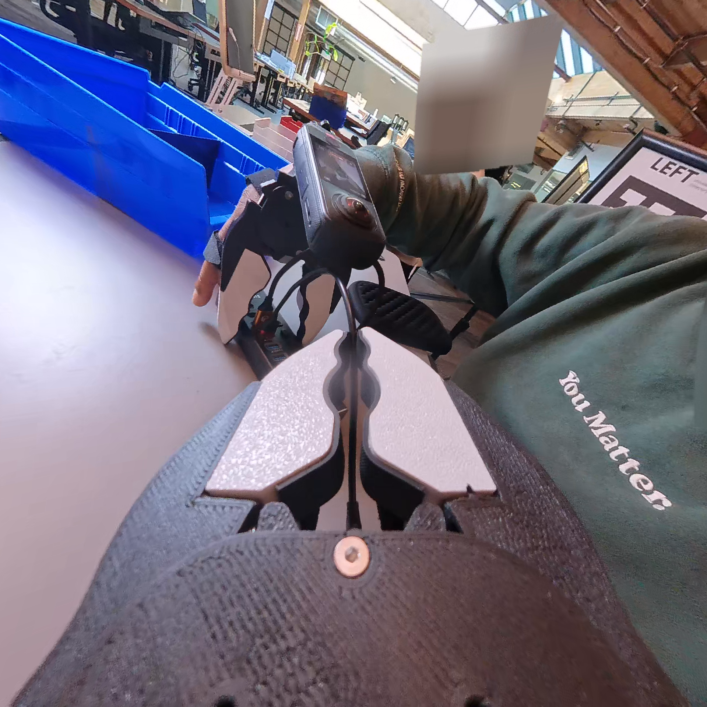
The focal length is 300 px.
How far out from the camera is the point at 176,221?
1.054 ft

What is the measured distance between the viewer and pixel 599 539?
0.210 m

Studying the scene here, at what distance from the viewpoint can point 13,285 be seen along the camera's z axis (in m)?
0.219

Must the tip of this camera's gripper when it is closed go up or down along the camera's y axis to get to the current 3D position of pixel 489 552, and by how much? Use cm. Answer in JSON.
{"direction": "down", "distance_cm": 4.3}

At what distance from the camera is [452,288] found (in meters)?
3.516

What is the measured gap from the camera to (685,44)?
3.504 m

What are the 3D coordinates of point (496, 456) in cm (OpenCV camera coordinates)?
(3.4, 2.5, 7.2)

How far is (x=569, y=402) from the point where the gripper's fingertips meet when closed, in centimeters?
25.1

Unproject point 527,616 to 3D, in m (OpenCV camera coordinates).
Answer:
(0.025, 0.039, 0.043)

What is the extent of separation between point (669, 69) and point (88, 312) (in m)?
6.489

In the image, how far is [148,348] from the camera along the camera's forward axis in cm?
23.4

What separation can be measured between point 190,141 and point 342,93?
2.594 meters

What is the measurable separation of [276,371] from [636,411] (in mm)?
297

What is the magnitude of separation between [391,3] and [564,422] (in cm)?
719.1

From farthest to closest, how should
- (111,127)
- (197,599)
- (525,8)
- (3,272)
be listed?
(525,8) > (111,127) > (3,272) > (197,599)

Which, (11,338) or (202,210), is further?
(202,210)

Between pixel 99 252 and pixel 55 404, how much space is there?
0.579ft

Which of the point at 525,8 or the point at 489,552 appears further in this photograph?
the point at 525,8

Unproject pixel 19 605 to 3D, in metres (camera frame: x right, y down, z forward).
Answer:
(-0.138, 0.104, 0.123)

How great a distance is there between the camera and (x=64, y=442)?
6.61 inches

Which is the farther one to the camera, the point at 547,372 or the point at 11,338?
the point at 547,372

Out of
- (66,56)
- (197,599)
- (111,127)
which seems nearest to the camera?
(197,599)

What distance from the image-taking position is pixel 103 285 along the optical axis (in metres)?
0.257

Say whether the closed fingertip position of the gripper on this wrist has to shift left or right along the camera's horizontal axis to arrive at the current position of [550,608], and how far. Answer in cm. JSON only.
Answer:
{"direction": "right", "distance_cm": 3.0}

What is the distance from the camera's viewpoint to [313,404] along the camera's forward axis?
86 mm

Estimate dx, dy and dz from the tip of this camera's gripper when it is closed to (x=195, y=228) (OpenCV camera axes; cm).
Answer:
(-16.9, -12.5, 17.3)

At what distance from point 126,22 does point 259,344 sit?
3.888 m
